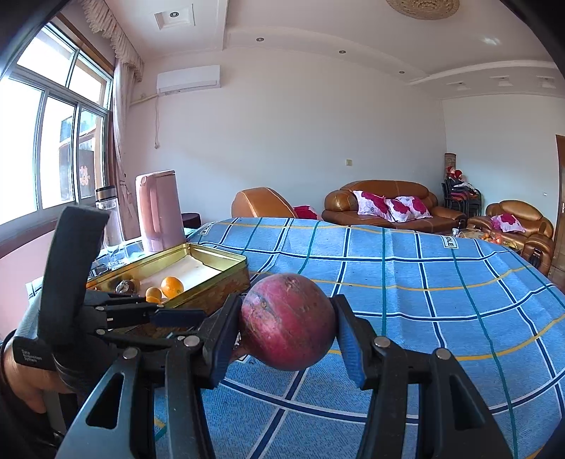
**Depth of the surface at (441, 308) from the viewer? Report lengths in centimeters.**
24.8

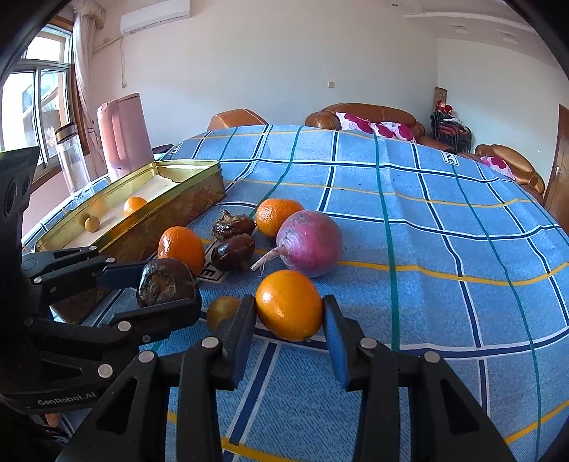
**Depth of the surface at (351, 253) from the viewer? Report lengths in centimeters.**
19.4

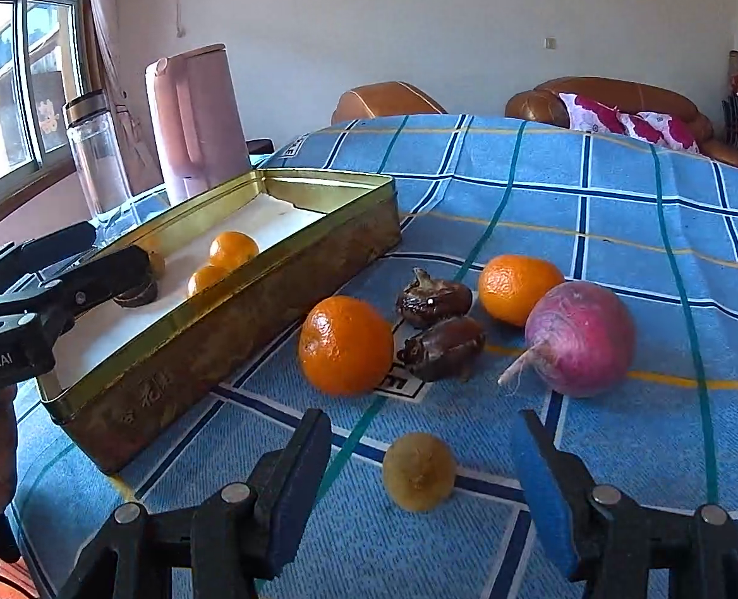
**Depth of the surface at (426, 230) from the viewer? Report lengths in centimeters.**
31.9

